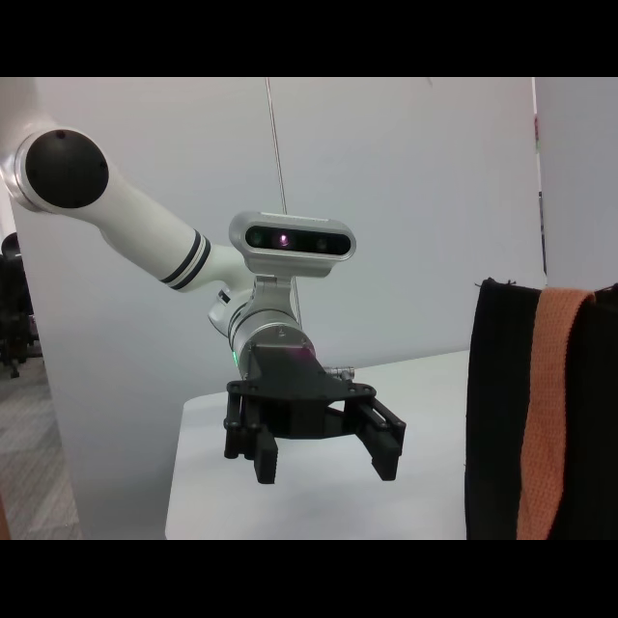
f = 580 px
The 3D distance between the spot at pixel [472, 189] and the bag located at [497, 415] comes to 0.76 m.
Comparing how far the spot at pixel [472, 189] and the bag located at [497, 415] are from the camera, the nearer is the bag located at [497, 415].
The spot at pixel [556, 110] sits 0.87 m from the camera.
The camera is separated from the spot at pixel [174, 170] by 0.86 m.
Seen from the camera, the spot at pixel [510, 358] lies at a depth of 0.23 m.
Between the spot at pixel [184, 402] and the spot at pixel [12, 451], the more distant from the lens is the spot at pixel [12, 451].
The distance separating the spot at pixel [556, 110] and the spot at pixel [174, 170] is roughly 0.57 m.
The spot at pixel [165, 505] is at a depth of 0.93 m.
